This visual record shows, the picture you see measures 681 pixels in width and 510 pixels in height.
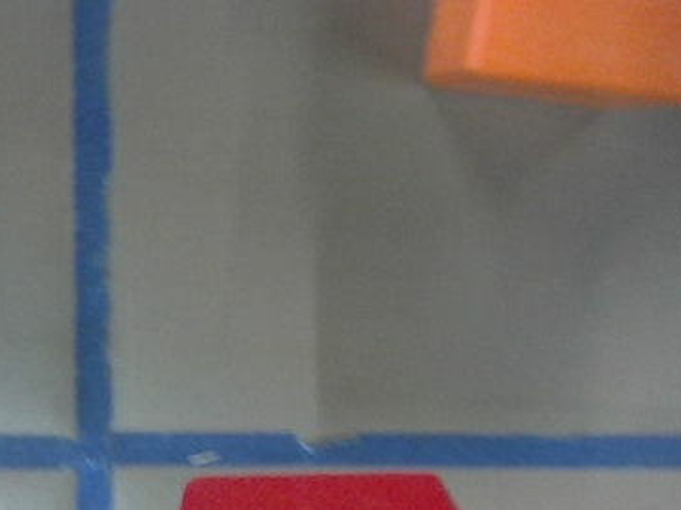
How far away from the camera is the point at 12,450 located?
22.9cm

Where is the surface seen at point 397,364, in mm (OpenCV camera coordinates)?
(15, 30, 236)

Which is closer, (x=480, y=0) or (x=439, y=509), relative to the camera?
(x=439, y=509)

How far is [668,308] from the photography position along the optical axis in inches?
9.46

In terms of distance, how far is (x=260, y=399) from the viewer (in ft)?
0.767

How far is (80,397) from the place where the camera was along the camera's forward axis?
0.751 ft

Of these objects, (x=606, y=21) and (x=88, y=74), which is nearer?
(x=606, y=21)

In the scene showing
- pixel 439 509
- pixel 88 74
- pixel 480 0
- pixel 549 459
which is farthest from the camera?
pixel 549 459

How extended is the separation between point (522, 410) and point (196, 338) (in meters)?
0.090

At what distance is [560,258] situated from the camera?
0.236 metres

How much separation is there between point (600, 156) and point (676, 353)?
0.189 feet

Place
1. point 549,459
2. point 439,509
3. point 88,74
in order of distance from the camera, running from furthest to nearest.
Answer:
point 549,459 > point 88,74 > point 439,509

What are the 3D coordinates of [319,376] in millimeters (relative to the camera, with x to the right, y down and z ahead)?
(-6, 33, 234)

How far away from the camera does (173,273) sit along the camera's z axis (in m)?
0.227

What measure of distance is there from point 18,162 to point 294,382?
9.2cm

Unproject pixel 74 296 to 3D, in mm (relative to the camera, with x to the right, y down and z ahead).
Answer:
(-70, 11, 225)

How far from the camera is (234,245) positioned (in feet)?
0.745

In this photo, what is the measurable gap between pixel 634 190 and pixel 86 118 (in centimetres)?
14.2

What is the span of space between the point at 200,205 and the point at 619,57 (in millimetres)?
104

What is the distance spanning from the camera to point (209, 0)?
0.713 feet

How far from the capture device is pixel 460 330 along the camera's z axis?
0.236 meters

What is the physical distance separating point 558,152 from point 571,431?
0.075m

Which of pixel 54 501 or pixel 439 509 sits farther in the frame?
pixel 54 501
